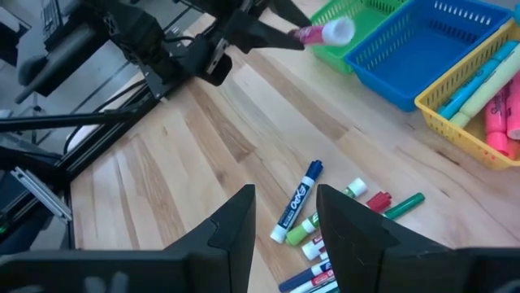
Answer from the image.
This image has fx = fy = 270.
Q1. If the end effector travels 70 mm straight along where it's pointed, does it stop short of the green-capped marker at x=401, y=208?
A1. yes

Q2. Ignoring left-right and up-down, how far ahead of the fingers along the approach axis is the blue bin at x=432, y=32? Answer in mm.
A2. 324

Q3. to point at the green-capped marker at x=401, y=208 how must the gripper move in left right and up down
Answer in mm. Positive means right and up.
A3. (148, -113)

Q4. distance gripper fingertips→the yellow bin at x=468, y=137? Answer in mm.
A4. 248

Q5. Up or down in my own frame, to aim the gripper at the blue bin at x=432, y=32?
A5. up

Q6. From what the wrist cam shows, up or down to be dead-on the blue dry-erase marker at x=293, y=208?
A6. down

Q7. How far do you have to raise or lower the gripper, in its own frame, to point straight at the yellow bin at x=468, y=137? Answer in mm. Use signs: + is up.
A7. -26

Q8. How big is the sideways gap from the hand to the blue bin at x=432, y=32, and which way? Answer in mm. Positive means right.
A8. 241

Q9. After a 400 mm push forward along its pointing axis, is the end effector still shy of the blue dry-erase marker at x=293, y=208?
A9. no

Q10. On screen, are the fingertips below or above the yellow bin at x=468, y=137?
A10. below

